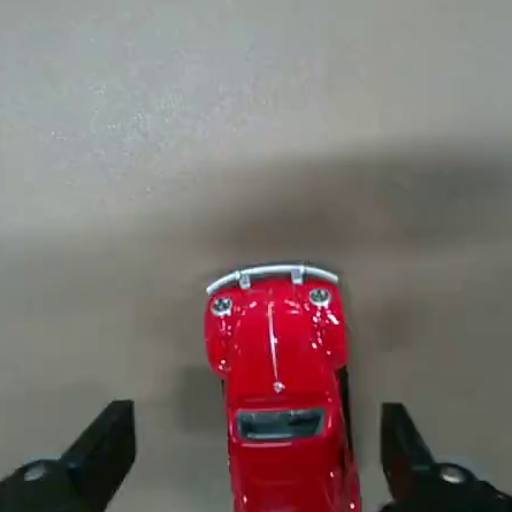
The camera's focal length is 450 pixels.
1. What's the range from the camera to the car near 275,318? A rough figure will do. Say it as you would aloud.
five inches
